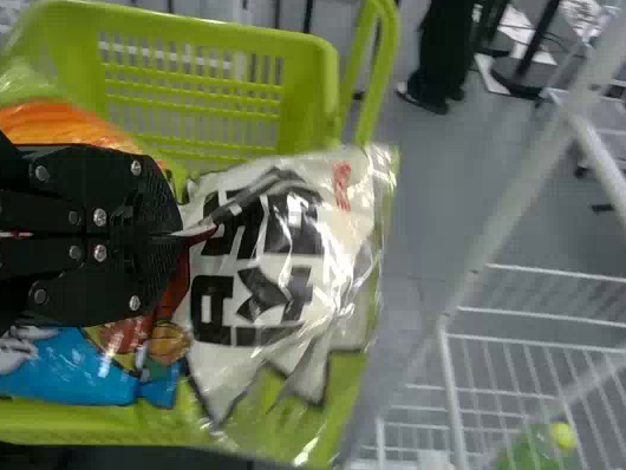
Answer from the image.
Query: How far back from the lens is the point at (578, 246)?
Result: 159 centimetres
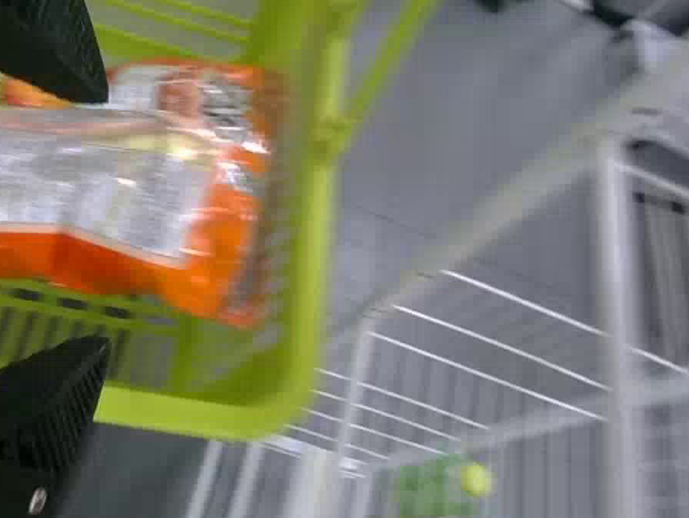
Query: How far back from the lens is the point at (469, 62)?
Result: 176 centimetres
